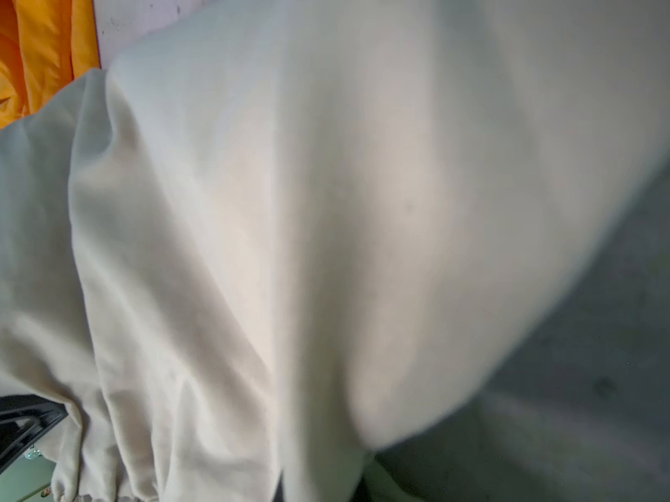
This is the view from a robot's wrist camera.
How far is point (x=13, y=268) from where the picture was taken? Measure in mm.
around 116 mm
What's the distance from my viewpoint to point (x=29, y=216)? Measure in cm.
around 11.8 cm
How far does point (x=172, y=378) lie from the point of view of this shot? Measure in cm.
around 10.9 cm
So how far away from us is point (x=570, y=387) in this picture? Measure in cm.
around 6.6 cm
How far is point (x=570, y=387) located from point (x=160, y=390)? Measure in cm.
around 14.5 cm
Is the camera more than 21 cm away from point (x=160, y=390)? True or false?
false
